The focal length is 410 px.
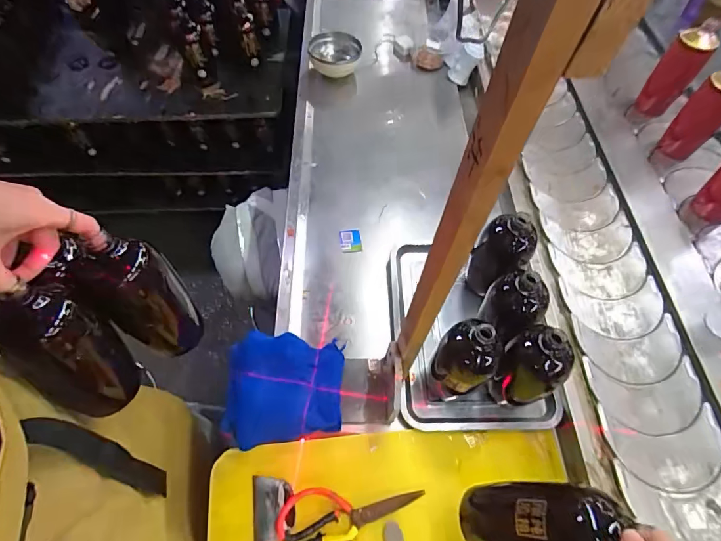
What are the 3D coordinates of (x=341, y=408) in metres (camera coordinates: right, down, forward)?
(-0.029, 0.215, 0.640)

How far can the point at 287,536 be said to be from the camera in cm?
54.5

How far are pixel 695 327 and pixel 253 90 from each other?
1250 mm

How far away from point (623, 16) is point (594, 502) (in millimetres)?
416

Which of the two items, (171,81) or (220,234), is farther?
(171,81)

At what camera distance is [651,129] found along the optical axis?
3.229ft

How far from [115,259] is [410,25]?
1.221 metres

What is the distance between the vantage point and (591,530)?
387 mm

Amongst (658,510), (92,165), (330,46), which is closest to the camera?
(658,510)

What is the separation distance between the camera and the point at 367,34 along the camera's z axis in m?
1.418

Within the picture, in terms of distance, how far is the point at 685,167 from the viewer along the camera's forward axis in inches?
36.32

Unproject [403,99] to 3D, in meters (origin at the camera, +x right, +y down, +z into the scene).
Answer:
(0.138, -0.547, 1.315)

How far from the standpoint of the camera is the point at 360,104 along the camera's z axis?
1.379m

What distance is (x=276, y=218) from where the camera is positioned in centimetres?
117.3

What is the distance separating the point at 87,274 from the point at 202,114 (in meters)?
0.961

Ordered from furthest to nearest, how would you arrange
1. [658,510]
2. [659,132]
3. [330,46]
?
[330,46] > [659,132] > [658,510]

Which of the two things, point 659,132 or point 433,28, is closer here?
point 659,132

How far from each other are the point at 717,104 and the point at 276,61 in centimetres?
121.0

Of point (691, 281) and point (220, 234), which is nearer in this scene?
point (691, 281)

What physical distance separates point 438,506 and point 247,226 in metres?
0.837

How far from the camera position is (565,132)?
97.9 centimetres

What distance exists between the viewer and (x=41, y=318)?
0.410 m

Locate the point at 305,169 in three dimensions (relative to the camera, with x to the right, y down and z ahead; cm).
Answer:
(-12.1, -22.2, 90.6)
